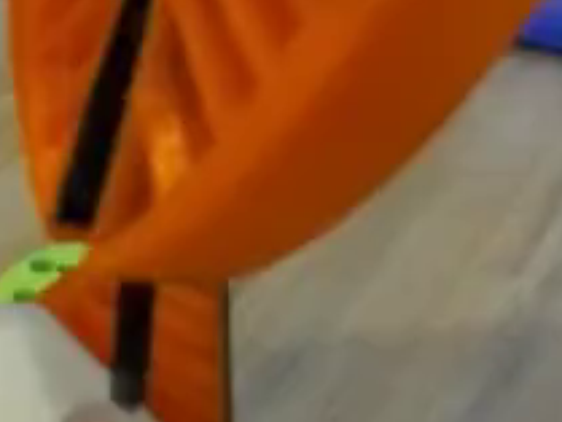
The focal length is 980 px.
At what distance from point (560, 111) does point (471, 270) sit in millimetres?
171

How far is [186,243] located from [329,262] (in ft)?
1.099

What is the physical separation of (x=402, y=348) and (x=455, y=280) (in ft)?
0.176

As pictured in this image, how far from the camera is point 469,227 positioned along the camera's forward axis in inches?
18.92

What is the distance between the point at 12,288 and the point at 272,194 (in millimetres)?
287

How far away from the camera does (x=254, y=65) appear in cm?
10.5

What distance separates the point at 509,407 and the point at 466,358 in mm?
27

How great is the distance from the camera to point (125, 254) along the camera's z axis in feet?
0.382

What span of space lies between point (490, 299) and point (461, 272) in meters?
0.019

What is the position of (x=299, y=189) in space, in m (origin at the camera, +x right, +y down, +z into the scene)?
(0.002, -0.002, 0.109)

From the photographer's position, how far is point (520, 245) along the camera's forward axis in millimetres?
475

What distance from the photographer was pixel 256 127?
0.103 meters

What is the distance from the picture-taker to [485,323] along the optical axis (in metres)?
0.428

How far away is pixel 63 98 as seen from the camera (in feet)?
0.467

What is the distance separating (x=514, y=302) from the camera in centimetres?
44.2

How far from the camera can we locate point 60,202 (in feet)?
0.430

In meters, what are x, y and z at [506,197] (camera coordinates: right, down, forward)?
(0.114, -0.007, 0.504)

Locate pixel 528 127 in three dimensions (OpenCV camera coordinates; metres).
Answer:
(0.139, -0.047, 0.563)
